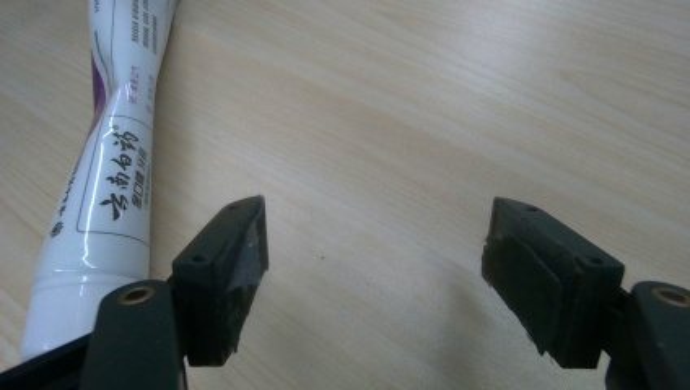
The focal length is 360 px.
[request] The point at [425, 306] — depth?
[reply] about 11.9 cm
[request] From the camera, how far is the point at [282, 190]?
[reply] about 14.3 cm
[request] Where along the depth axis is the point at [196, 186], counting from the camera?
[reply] about 14.5 cm
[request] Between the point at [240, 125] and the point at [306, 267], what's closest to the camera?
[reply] the point at [306, 267]
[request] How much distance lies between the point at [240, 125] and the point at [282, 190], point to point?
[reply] about 4.0 cm
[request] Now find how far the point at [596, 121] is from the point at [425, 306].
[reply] about 11.3 cm
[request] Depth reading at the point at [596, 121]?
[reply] about 15.3 cm
